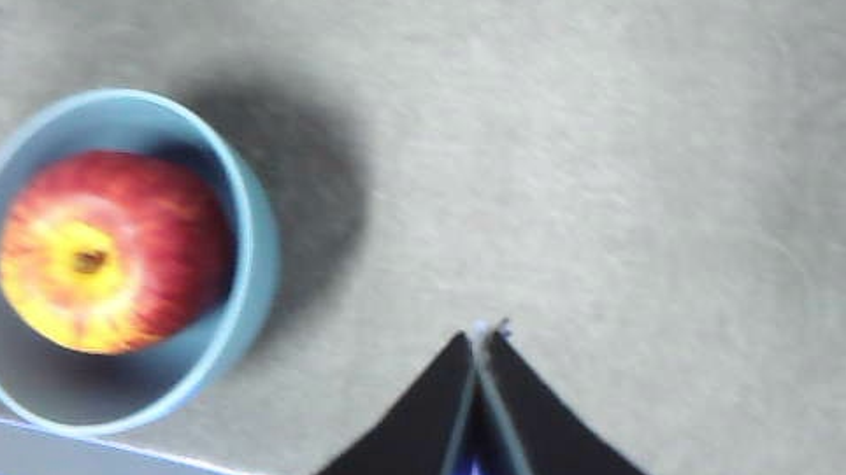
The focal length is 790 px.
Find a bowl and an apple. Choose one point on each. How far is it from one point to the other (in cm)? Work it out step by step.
Bowl: at (74, 393), depth: about 28.6 cm
Apple: at (113, 258), depth: about 27.0 cm
Difference in the image plane: about 5.4 cm
Depth difference = 28.6 - 27.0 = 1.6 cm
Distance = sqrt(difference in the image plane^2 + depth difference^2) = sqrt(5.4^2 + 1.6^2) = 5.6 cm
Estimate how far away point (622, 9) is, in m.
0.30
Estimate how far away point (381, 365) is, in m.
0.30
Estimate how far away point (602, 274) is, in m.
0.29
